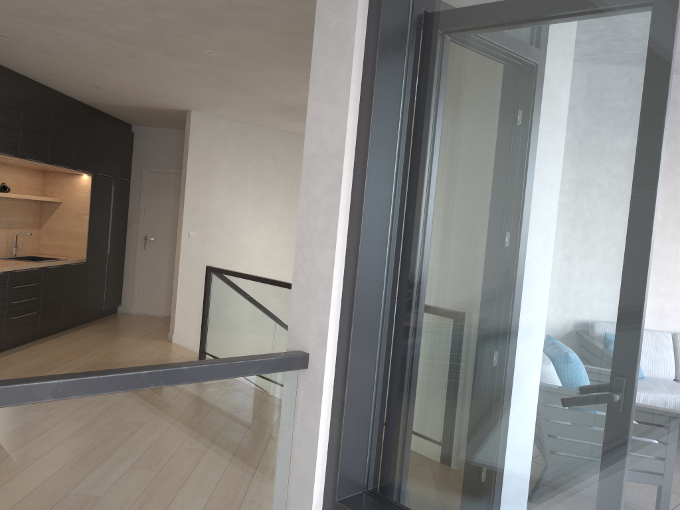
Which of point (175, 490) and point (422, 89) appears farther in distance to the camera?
point (422, 89)

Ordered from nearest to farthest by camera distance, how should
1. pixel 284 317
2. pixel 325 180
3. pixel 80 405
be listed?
pixel 80 405 < pixel 325 180 < pixel 284 317

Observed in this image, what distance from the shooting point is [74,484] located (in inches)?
56.7

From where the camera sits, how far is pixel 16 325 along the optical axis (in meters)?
5.89

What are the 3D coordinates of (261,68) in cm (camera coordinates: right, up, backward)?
(-61, 146, -463)

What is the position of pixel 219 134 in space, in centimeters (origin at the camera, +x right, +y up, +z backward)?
(-144, 144, -704)

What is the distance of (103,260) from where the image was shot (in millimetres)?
7781

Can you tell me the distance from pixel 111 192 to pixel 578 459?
7.45 meters

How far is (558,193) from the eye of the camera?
4.85 feet

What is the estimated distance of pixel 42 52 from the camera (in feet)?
15.6

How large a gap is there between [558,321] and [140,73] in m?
4.69

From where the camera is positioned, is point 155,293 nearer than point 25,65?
No

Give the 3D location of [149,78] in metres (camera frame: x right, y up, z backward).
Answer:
(-1.72, 1.60, -5.31)

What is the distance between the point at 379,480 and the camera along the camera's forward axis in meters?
1.88

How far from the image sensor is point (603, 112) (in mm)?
1403

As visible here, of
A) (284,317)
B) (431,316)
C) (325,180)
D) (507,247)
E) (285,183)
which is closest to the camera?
(507,247)

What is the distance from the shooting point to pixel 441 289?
1730 mm

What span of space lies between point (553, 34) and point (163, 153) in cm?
760

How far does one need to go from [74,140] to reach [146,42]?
3015 millimetres

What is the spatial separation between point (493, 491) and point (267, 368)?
0.72 metres

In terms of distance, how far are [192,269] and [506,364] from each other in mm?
5826

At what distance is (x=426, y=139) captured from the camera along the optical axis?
179cm

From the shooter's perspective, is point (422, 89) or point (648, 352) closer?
point (648, 352)
